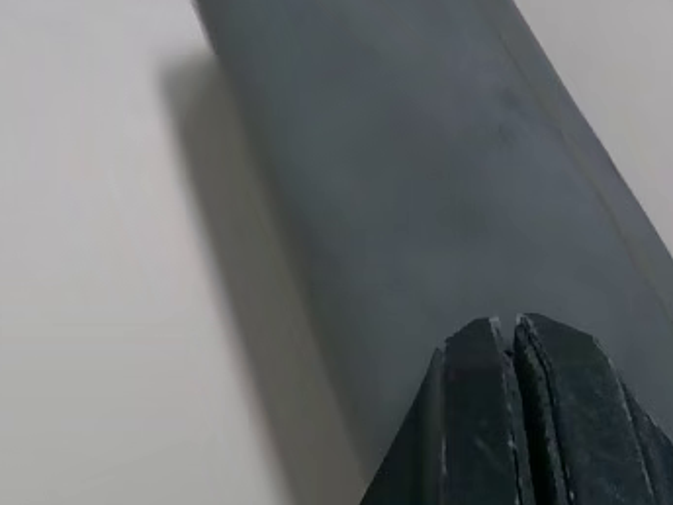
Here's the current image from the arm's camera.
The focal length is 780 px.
Pixel (505, 406) is at a depth of 0.073 m.
Seen from the camera, pixel (229, 226) lies at a depth of 0.157 m.
The distance separating pixel (388, 226) and pixel (353, 368) is roughly 0.022 m.
Pixel (306, 241) lies at a distance from pixel (552, 378) of about 0.055 m.
The camera's distance to pixel (552, 378) comes out to 0.075 m.
